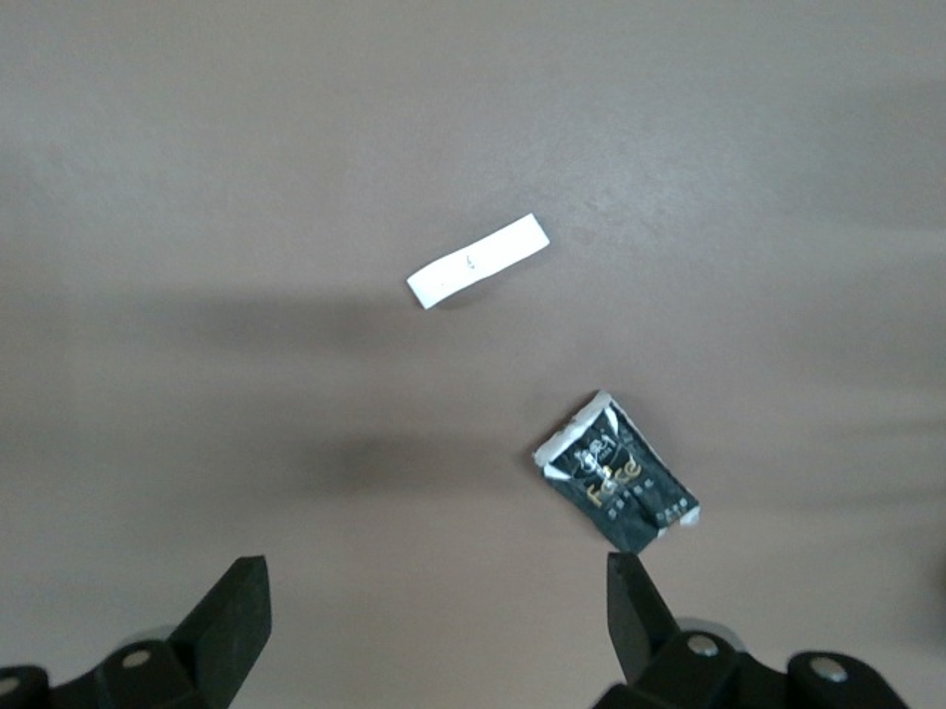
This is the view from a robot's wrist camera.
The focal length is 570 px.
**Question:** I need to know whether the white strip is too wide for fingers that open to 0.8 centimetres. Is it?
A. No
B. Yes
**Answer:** B.

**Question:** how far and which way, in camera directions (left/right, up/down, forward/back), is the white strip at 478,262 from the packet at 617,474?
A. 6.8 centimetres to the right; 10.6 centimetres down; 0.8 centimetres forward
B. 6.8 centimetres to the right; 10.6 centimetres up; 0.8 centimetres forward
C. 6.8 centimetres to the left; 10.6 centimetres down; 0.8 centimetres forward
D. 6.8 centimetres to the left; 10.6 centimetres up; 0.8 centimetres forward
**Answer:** D.

